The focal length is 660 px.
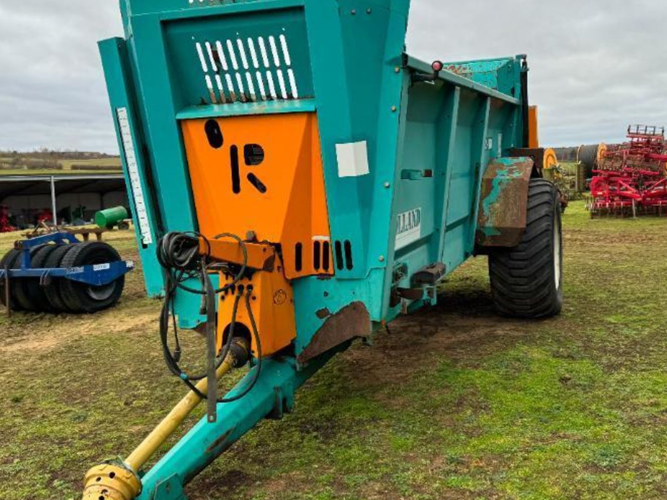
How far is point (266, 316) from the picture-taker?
3.05 metres

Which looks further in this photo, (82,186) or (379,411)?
(82,186)

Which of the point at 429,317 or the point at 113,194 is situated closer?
the point at 429,317

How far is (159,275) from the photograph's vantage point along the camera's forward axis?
3.60 m

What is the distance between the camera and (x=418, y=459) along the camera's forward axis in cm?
310

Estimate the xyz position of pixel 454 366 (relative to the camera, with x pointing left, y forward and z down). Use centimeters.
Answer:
(-83, 443, 79)

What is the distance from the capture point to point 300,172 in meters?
3.13

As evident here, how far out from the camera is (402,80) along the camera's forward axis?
3091 mm

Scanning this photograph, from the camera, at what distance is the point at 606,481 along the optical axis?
2721mm

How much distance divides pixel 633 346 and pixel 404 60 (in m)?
2.82

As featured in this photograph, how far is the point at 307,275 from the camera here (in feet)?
10.6

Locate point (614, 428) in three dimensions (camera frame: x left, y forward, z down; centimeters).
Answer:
(-140, 321, 89)

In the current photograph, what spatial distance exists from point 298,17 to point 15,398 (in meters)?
3.20

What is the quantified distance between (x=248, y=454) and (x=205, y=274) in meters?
1.07

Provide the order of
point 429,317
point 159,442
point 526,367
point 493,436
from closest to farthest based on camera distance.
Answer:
1. point 159,442
2. point 493,436
3. point 526,367
4. point 429,317

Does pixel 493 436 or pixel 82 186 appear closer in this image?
pixel 493 436

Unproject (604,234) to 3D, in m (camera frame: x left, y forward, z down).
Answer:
(-5.05, 11.96, -0.29)

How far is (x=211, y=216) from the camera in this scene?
11.0ft

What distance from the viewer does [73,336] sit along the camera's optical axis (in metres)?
6.32

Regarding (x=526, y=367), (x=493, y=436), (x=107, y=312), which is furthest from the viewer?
(x=107, y=312)

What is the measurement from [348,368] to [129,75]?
243 centimetres

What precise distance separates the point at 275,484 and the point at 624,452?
159 centimetres

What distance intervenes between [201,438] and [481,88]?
2.91 m
